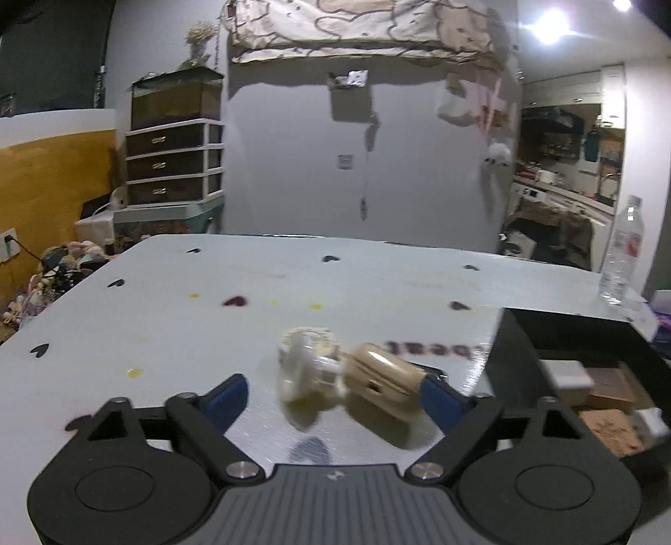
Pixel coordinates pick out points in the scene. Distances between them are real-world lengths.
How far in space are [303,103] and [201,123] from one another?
14.77 inches

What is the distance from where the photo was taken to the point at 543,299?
17.08 inches

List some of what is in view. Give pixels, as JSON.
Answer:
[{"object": "clear sucker", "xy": [304, 370]}]

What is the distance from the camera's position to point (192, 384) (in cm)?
24.2

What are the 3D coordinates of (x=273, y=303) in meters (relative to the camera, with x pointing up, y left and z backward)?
(0.003, 0.074, -0.374)

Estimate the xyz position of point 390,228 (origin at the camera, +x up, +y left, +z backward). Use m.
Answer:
(0.298, -0.212, -1.163)

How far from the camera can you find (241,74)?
0.892 meters

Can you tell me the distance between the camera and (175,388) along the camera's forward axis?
23.5 centimetres

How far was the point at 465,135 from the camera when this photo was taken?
96.6cm

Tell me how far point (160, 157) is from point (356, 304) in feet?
2.990

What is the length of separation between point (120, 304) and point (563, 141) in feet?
11.676

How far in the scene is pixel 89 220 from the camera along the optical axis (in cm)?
86.0

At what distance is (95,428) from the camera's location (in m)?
0.067

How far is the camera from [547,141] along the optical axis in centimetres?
243.0

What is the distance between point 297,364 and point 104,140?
138.7cm

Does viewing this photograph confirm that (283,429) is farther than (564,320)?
No

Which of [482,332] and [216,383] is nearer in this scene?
[216,383]

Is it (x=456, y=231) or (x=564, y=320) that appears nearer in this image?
(x=564, y=320)
